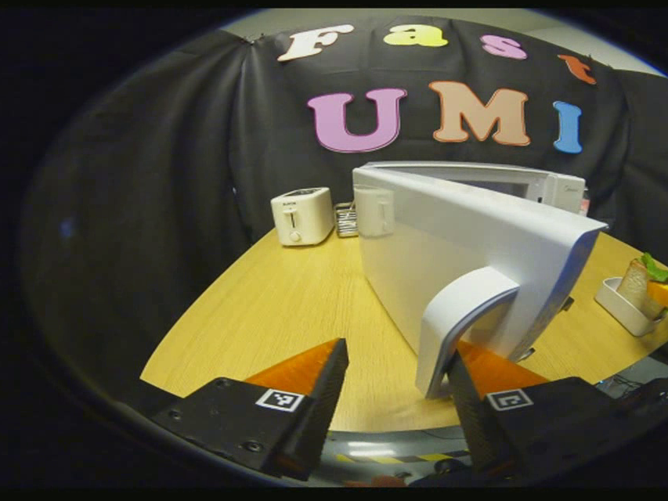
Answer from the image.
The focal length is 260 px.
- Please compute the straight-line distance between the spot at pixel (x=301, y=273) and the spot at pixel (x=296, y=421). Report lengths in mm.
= 433
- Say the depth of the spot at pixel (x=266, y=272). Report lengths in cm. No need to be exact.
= 51
